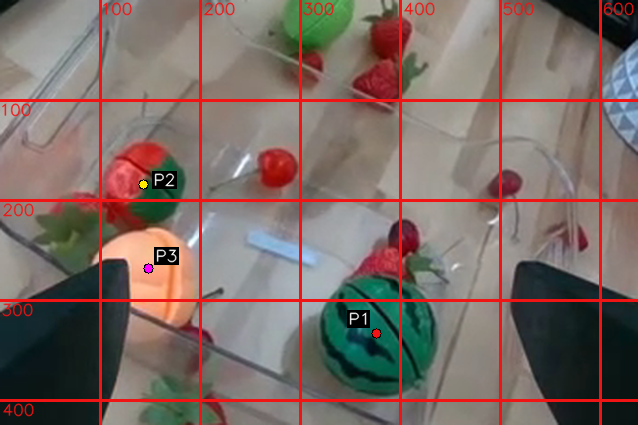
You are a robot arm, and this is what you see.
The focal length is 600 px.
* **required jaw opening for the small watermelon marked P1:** 0.058 m.
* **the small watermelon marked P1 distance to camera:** 0.288 m.
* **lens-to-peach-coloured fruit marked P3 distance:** 0.283 m.
